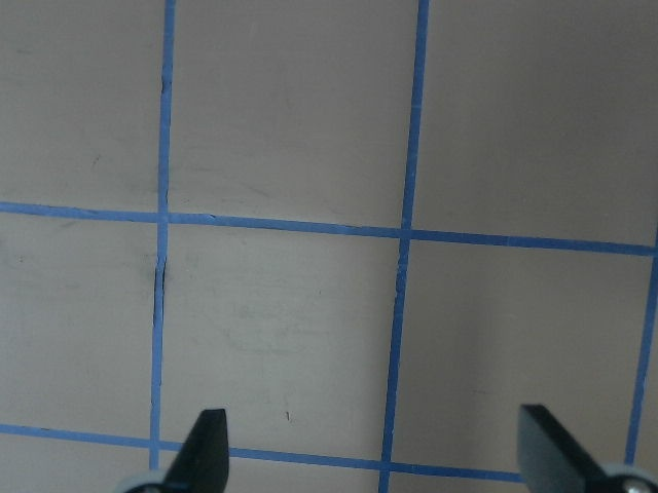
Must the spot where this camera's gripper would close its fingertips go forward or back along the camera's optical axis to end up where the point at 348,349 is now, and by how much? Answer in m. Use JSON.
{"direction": "forward", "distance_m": 0.313}

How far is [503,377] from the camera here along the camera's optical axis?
0.468m

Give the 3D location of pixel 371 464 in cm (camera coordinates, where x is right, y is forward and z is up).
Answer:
(3.9, 48.4, -22.3)

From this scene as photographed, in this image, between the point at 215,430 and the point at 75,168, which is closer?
the point at 215,430

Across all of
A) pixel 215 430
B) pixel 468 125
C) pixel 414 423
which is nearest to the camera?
pixel 215 430

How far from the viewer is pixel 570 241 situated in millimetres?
453

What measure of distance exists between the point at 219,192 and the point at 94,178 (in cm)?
12.7

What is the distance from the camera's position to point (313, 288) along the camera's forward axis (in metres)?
0.470

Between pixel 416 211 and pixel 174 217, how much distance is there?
238mm

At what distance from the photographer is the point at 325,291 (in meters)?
0.470

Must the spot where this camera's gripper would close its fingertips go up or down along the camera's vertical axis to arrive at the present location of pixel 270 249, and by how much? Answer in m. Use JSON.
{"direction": "up", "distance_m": 0.055}

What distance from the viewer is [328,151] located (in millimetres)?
457

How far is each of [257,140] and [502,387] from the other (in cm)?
34.1

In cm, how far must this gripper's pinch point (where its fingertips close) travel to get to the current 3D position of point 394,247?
31.0

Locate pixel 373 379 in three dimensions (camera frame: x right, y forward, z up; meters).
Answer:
(0.040, 0.475, -0.134)

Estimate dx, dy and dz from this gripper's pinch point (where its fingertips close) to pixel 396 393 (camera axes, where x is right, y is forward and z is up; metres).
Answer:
(0.051, 0.315, -0.090)

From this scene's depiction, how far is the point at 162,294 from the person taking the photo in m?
0.479

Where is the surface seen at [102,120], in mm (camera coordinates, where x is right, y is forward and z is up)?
(-227, 466, 123)

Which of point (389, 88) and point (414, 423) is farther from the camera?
point (414, 423)

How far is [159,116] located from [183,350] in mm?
234

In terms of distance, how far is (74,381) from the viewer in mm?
492

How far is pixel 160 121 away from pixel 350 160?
0.188 m

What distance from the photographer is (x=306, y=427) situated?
1.586 ft

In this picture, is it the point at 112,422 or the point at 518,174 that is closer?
the point at 518,174

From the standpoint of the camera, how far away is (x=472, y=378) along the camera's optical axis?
0.470 m

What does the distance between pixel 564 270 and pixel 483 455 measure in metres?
0.201

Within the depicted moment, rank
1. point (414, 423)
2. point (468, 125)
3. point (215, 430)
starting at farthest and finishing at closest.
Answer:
point (414, 423)
point (468, 125)
point (215, 430)
